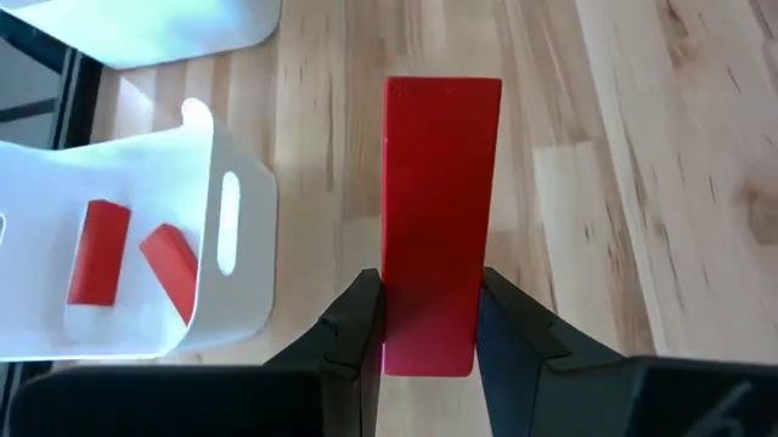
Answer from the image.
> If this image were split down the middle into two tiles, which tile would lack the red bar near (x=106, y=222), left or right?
Right
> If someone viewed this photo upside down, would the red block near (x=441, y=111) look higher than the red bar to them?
No
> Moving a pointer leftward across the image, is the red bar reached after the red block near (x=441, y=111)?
Yes
